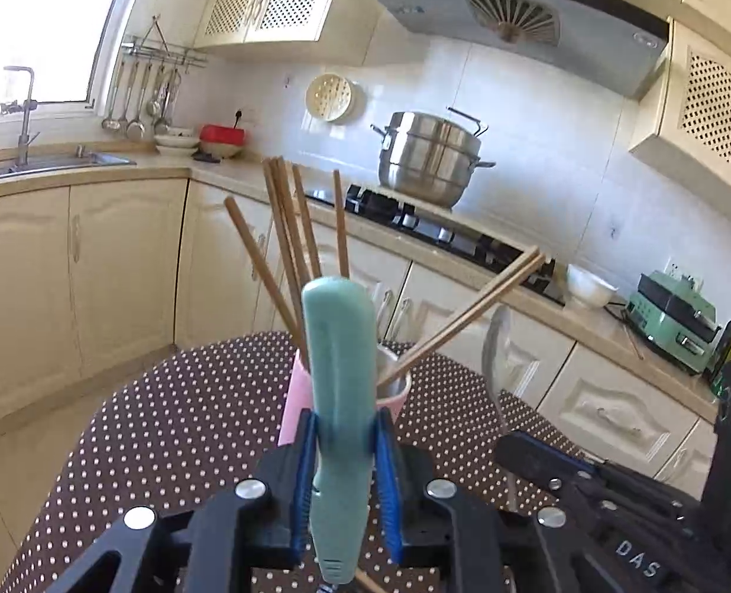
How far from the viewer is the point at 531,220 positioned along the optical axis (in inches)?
45.67

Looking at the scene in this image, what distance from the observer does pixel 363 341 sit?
102 mm

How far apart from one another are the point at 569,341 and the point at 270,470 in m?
0.740

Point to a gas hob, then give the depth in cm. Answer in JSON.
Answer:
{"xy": [428, 223], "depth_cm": 94.4}

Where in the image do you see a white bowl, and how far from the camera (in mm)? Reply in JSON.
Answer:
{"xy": [591, 285], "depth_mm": 771}

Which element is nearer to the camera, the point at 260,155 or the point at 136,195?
the point at 136,195

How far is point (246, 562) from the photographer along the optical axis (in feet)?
0.181

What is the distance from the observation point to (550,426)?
426mm

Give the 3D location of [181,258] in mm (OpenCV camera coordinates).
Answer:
(-649, -147, 1174)

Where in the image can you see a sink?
(14, 170)

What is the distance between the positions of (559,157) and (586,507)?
125.3 centimetres

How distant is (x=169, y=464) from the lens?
0.224 m

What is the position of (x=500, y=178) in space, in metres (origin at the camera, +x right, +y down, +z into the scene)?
(0.475, -0.423, 1.179)

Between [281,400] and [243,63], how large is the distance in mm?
1848

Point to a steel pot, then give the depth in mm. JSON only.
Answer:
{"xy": [428, 158], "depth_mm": 933}

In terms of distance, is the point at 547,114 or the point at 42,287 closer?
the point at 42,287

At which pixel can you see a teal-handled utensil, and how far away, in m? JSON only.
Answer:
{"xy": [339, 359], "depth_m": 0.103}

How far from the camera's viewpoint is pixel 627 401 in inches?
24.57

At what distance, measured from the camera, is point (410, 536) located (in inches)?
2.48

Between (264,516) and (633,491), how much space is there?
17.8 cm

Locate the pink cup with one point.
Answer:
(293, 406)

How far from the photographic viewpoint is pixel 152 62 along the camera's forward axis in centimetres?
114.8

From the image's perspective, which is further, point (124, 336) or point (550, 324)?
point (124, 336)
